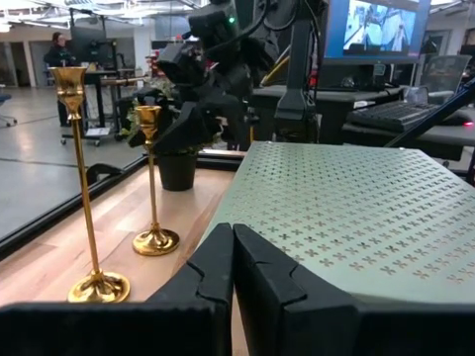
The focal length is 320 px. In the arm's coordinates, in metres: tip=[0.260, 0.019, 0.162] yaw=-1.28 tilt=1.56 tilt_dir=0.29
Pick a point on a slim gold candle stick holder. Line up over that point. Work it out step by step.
Slim gold candle stick holder: pixel (103, 287)
Where the gripper would land: (230, 351)
Error right in the picture ≈ -0.126 m
Error up in the picture ≈ 0.202 m
Picture right, in the arm's axes = (cos(yaw), sin(yaw)) = (cos(-1.28), sin(-1.28)) = (0.287, -0.958)
Picture up, in the arm's axes = (-sin(yaw), cos(yaw)) = (0.958, 0.287)
Move = error right × picture right + error up × picture up = -0.126 × (0.287, -0.958) + 0.202 × (0.958, 0.287) = (0.157, 0.179) m
Target = tip + move = (0.260, 0.019) + (0.157, 0.179) = (0.417, 0.198) m
Distance to move = √(0.157² + 0.179²) = 0.238 m
Lined up before the move (within 0.02 m)? 0.238 ≥ 0.02, so no
